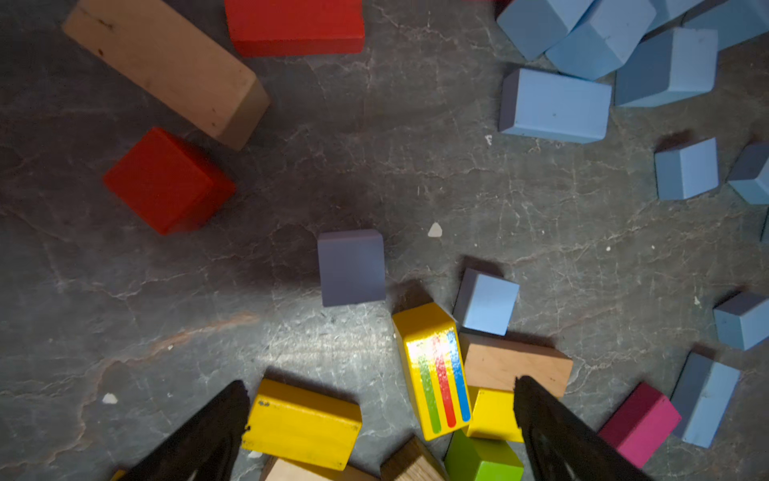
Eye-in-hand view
If the robot visits the red block seen at (273, 27) first and then the blue block seen at (556, 107), which way does it travel between them, left or right?
(a) right
(b) left

(a) right

If the wooden block seen at (145, 41) and the blue block seen at (556, 107) were towed in a line straight toward the camera, would the wooden block seen at (145, 41) be in front?
(a) yes
(b) no

(a) yes

If someone behind the camera can't find the red block seen at (273, 27), should I say check to the right or left of the blue block seen at (556, 107)?
(a) right
(b) left

(b) left

